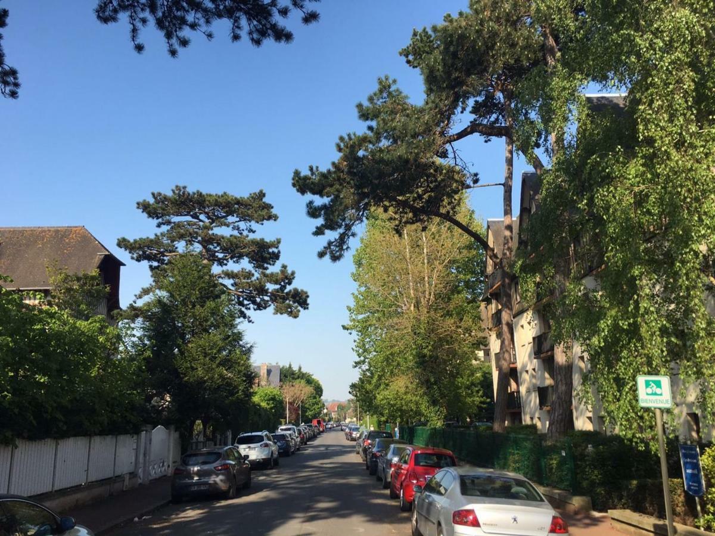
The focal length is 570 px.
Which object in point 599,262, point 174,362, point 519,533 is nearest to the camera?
point 519,533

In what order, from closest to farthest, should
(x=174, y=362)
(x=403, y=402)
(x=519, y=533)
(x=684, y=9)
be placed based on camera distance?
(x=519, y=533)
(x=684, y=9)
(x=174, y=362)
(x=403, y=402)

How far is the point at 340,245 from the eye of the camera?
2069 cm

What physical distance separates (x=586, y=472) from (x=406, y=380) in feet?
61.2

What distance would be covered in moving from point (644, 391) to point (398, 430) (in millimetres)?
36918

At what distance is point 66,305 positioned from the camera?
21.0 metres

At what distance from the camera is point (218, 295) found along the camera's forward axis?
88.9 feet

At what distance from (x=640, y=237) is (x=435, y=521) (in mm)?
5067

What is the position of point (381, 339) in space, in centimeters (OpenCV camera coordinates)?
(145, 428, 3428)

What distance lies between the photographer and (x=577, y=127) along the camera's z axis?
33.9 feet

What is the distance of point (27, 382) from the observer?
455 inches

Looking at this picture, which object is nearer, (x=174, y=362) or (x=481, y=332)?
(x=174, y=362)

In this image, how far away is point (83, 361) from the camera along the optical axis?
43.6 feet

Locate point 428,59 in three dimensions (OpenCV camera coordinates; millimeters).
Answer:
(2192, -6484, 17688)

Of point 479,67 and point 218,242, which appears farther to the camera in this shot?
point 218,242

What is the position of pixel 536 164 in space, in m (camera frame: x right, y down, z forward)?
(4.93, -2.85, 15.70)

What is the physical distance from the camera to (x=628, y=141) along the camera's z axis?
9.37m

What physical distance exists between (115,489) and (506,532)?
568 inches

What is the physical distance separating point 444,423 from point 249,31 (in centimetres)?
2774

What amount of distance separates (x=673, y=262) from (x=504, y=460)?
504 inches

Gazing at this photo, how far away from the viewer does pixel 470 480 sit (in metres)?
8.12

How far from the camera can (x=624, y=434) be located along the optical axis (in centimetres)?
859

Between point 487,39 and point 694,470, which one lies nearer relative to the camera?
point 694,470
